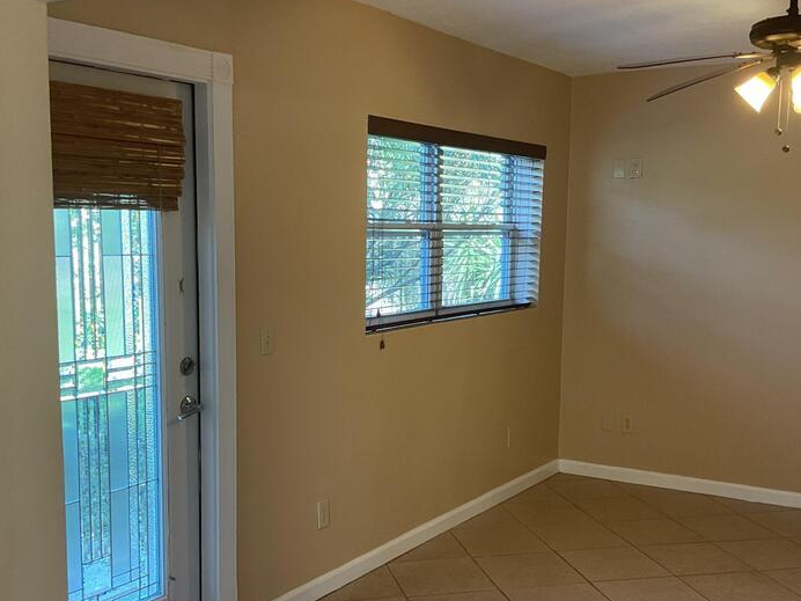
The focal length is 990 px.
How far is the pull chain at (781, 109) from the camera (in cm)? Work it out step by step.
Opposite edges: (783, 75), (782, 152)
Actual size: about 27.1 cm
Size in the image = sqrt((783 - 782)^2 + (152 - 75)^2) = 77 px
Distance from the camera = focal length * actual size / size in the image = 990 * 27.1 / 77 = 348.4 cm
